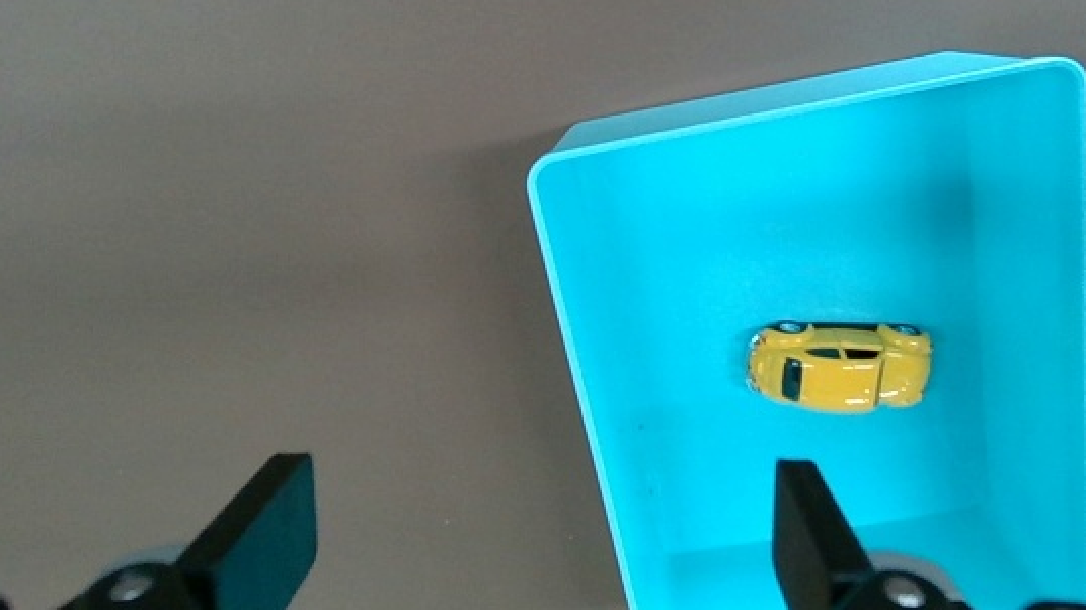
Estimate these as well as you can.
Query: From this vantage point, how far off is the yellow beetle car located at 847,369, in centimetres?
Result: Approx. 44.1 centimetres
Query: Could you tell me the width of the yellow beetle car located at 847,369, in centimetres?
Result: Approx. 5.1 centimetres
